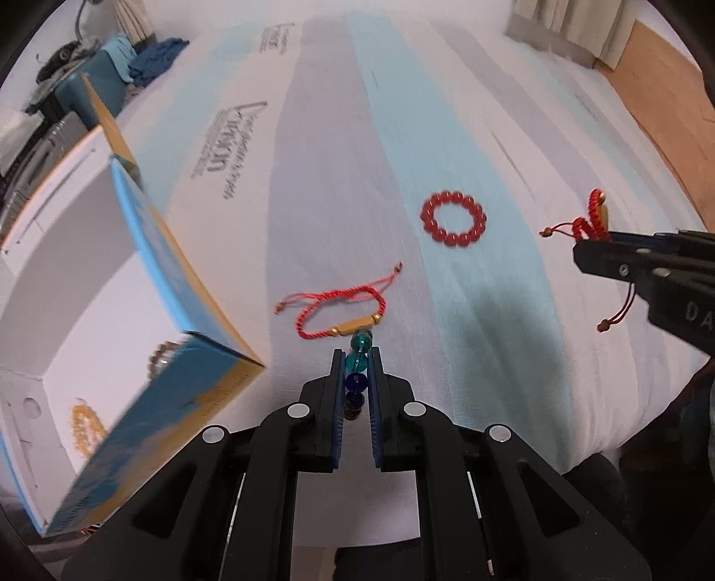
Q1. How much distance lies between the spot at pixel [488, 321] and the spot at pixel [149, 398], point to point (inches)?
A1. 10.4

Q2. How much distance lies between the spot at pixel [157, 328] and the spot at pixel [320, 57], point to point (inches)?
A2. 26.2

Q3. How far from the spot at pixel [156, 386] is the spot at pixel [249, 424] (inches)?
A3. 4.5

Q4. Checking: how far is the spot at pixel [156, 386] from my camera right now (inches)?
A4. 4.0

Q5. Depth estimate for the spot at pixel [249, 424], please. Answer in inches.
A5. 7.7

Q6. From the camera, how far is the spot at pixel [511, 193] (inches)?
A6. 11.7

